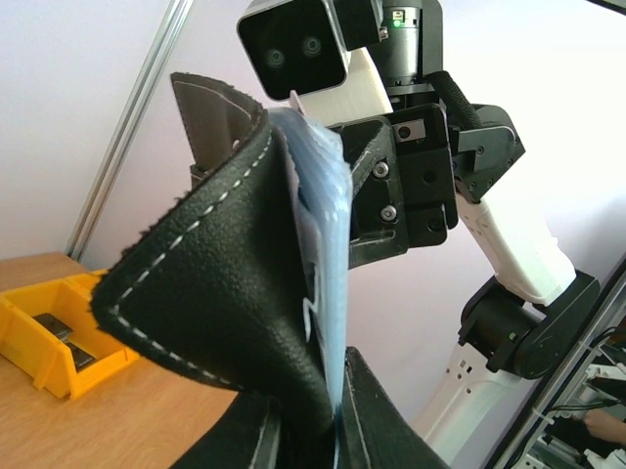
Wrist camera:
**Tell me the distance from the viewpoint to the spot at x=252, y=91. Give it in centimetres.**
Approximately 78.4 cm

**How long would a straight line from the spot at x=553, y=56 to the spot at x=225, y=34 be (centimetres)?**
Approximately 61.8 cm

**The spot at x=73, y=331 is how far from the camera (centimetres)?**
Approximately 62.1 cm

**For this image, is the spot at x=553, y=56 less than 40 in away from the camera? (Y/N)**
Y

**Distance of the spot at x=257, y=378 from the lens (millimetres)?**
Approximately 61 mm

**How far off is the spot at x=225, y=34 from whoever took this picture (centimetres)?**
Approximately 78.2 cm

